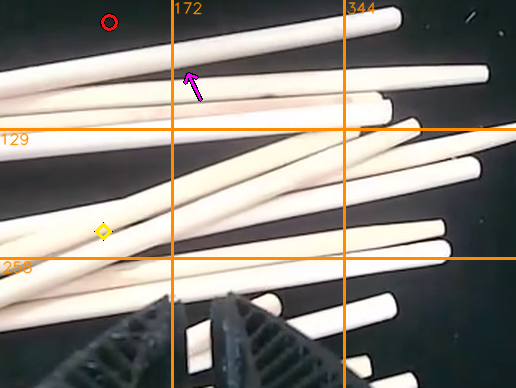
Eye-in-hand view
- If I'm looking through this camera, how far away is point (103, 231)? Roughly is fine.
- 16 cm
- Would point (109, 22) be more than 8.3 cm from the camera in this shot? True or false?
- true
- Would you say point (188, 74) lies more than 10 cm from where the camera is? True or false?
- true
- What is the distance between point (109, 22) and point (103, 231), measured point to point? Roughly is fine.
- 5 cm
